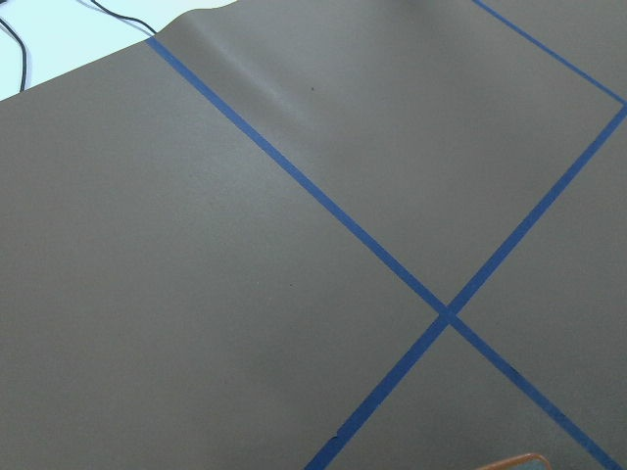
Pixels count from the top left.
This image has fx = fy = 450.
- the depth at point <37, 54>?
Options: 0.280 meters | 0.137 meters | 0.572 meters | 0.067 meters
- 0.572 meters
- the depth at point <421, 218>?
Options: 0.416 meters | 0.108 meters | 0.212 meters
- 0.416 meters
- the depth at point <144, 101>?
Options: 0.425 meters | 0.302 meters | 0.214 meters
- 0.425 meters
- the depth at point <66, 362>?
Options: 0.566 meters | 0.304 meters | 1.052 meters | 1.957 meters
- 0.304 meters
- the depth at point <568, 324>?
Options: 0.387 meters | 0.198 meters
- 0.387 meters
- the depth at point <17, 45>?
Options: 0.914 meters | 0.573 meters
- 0.573 meters
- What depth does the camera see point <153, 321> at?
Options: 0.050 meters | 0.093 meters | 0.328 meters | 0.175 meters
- 0.328 meters
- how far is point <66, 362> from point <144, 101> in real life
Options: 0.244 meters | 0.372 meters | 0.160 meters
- 0.244 meters
